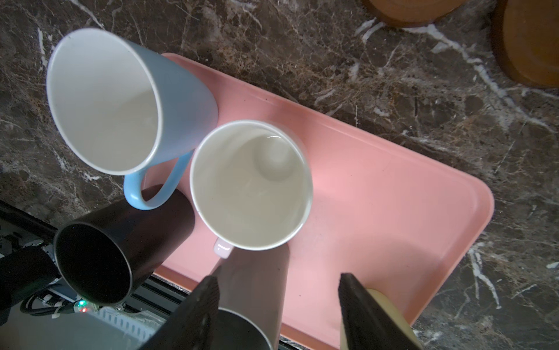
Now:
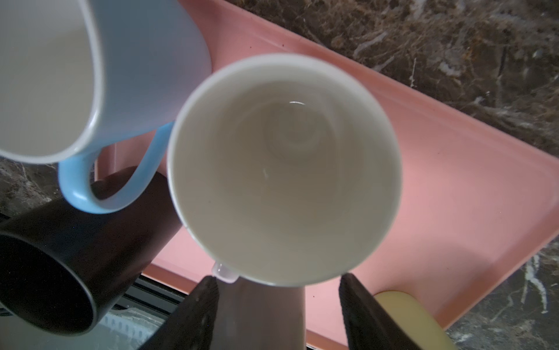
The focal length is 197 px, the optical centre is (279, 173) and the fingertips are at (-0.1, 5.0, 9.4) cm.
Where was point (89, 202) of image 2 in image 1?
[139, 201]
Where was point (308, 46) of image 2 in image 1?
[282, 101]
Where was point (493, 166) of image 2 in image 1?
[424, 179]
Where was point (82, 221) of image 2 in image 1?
[131, 215]
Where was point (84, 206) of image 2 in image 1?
[135, 204]
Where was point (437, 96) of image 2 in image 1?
[376, 130]
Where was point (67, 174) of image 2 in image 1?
[129, 183]
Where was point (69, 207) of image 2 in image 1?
[125, 205]
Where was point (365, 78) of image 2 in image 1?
[322, 120]
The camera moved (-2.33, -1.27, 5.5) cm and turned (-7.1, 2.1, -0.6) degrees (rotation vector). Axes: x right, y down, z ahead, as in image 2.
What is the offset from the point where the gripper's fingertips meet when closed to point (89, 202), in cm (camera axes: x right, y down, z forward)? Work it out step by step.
In image 1: (139, 201)
Lens distortion: small
Corrected for the turn = (139, 201) rotated by (7.1, -2.1, 0.6) degrees = (129, 175)
Disparity in x = 129 − 89 = 40 px
Pixels from centre = 129 − 279 = -150 px
Depth = (focal length × move right − pixels from centre × move ahead) ÷ disparity = (197 × (-2.33) − (-150) × 5.5) ÷ 40 = (-459.01 − (-825)) ÷ 40 = 365.99 ÷ 40 = 9.1 cm
Right of the camera = (x − centre x) × depth ÷ focal length = (89 − 279) × 9.1 ÷ 197 = -8.8 cm
Down from the camera = (y − centre y) × depth ÷ focal length = (202 − 173) × 9.1 ÷ 197 = 1.3 cm
Offset = (right, down, depth) − fingertips = (-8.8, 1.3, 9.1) − (-0.1, 5.0, 9.4) = (-8.7, -3.7, -0.3) cm
Would closing now pinch that exact spot? no
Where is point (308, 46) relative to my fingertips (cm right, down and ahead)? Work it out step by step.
In image 1: (282, 101)
Lens distortion: small
Corrected for the turn = (282, 101) rotated by (7.1, -2.1, 0.6) degrees = (276, 72)
Disparity in x = 276 − 308 = -32 px
Pixels from centre = 276 − 279 = -3 px
Depth = (focal length × move right − pixels from centre × move ahead) ÷ disparity = (197 × (-2.33) − (-3) × 5.5) ÷ (-32) = (-459.01 − (-16.5)) ÷ (-32) = -442.51 ÷ (-32) = 13.8 cm
Right of the camera ≈ 2.0 cm
Down from the camera ≈ -8.4 cm
Offset = (right, down, depth) − fingertips = (2.0, -8.4, 13.8) − (-0.1, 5.0, 9.4) = (2.1, -13.4, 4.4) cm
Would closing now pinch that exact spot? no
